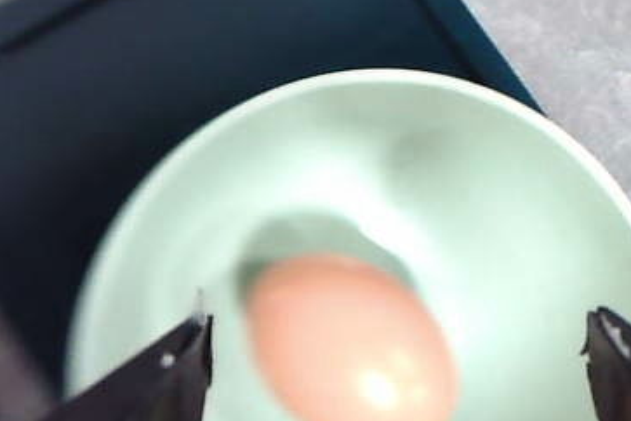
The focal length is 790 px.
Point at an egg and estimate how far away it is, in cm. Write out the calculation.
Pixel: (353, 354)
Opposite edges: (282, 404), (419, 300)
Apparent size = sqrt((419 - 282)**2 + (404 - 300)**2) = 172 px
Actual size ~ 4.7 cm
Depth = focal length * actual size / apparent size = 790 * 4.7 / 172 = 21.6 cm
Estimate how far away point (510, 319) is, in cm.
23.5
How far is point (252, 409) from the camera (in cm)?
22.7
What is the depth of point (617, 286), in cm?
20.1
